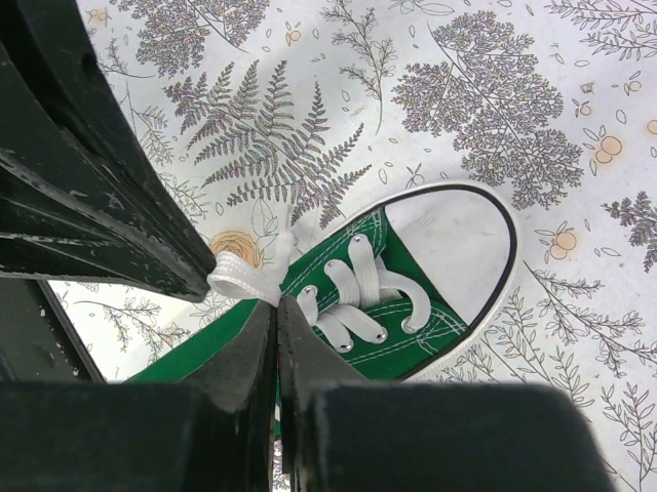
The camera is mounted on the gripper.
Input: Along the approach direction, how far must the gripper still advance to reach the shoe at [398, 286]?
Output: 3.9 cm
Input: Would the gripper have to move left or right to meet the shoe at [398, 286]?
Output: right
